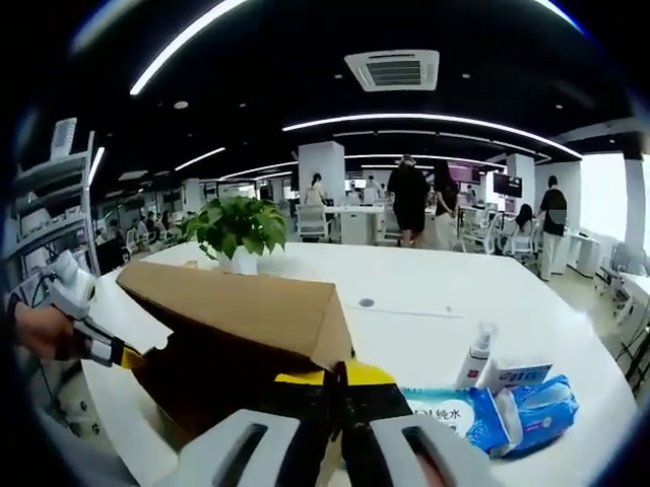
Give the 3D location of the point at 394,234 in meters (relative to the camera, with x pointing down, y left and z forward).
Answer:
(-0.386, -0.889, 3.094)

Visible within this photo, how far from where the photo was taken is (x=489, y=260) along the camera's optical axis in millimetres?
814

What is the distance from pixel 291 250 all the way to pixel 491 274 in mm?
918

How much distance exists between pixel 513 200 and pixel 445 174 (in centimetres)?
167.9

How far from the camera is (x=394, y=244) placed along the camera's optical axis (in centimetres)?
318.3

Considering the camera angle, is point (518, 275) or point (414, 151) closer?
point (518, 275)

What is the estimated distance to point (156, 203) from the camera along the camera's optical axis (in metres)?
4.127

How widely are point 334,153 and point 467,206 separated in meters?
3.655

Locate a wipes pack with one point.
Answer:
(503, 406)

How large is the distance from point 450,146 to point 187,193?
7.645 m

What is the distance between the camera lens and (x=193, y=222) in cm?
57.6

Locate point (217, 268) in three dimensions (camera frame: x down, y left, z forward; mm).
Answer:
(33, 507, 835)

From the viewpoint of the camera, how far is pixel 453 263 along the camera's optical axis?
2.611 ft

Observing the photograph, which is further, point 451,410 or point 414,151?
point 414,151

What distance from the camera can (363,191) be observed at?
533.8cm

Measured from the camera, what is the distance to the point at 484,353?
206mm

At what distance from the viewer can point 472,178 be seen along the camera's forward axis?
8.710 ft

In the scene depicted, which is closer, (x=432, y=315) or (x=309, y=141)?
(x=432, y=315)
